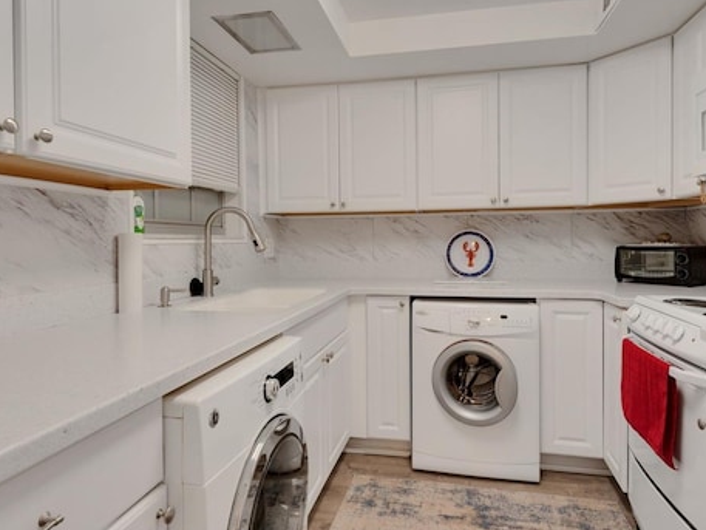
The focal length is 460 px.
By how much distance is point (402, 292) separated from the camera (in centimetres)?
244

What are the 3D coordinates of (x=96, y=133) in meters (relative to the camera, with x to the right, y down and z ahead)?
(-0.62, -0.32, 1.12)

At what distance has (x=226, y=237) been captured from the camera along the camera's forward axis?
2.64 m

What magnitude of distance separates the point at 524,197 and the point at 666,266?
31.0 inches

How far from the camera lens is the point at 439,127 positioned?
2654mm

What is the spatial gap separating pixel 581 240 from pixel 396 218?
1162 mm

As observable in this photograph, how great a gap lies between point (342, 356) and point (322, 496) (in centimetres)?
64

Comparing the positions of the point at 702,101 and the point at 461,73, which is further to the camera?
the point at 461,73

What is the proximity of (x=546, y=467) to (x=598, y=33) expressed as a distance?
2165 millimetres

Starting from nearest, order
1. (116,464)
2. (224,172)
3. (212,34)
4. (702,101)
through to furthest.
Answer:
(116,464), (702,101), (212,34), (224,172)

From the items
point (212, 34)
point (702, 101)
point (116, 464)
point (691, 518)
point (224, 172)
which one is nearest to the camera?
point (116, 464)

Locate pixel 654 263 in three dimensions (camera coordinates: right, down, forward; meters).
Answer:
(1.58, -0.01, 2.37)

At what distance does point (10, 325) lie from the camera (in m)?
1.25

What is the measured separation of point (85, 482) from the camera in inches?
28.6

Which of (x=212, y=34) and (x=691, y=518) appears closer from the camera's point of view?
(x=691, y=518)

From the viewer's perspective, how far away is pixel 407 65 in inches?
97.8

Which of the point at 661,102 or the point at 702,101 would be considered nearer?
the point at 702,101

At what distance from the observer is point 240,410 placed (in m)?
1.07

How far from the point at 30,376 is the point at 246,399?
426 mm

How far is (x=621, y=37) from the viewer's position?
2.13m

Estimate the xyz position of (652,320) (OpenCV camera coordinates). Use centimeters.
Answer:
(108, 20, 163)

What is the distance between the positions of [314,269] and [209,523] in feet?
7.51

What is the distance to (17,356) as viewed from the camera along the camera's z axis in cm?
104
